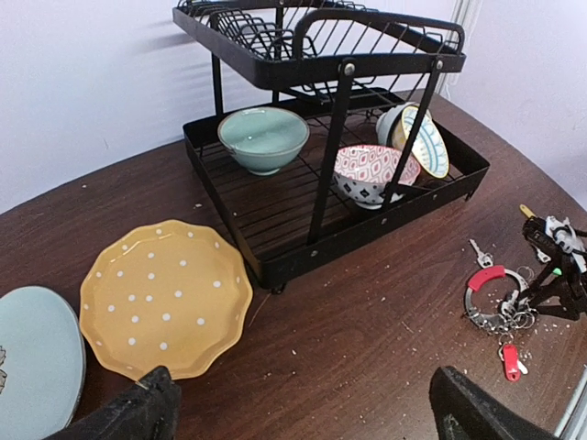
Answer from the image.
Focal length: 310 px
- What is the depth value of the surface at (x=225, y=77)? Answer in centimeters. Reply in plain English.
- The depth of the surface at (x=225, y=77) is 48.6 cm.
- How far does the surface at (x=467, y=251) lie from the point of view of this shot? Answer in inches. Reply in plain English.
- In this image, the depth of the surface at (x=467, y=251) is roughly 15.8 in.
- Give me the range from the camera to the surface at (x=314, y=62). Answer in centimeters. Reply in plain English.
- Looking through the camera, the surface at (x=314, y=62) is about 15.7 cm away.
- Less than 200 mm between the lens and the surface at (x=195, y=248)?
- No.
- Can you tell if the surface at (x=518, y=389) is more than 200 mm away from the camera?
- Yes.
